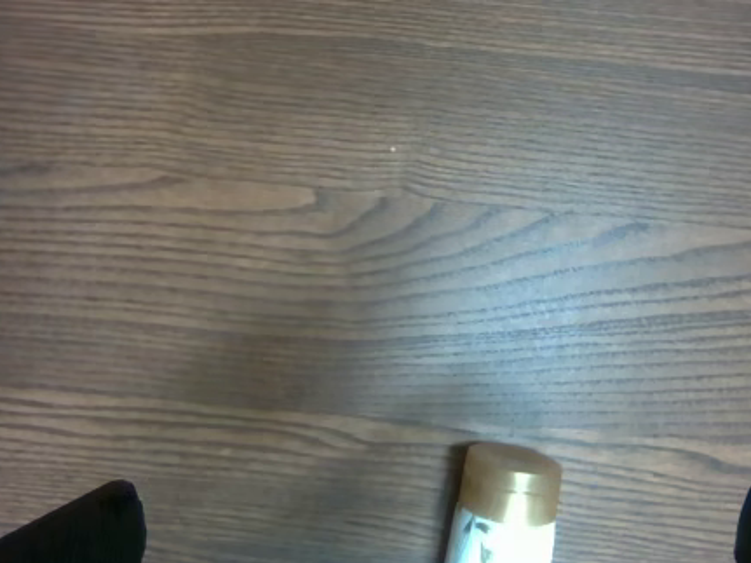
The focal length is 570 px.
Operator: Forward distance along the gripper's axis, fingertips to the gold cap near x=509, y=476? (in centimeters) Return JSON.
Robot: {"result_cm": 13}
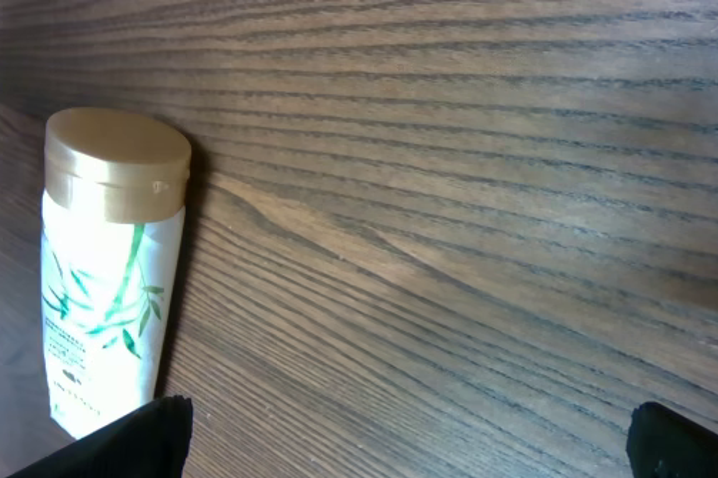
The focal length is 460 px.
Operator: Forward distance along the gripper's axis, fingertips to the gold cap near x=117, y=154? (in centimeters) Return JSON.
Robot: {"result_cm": 10}
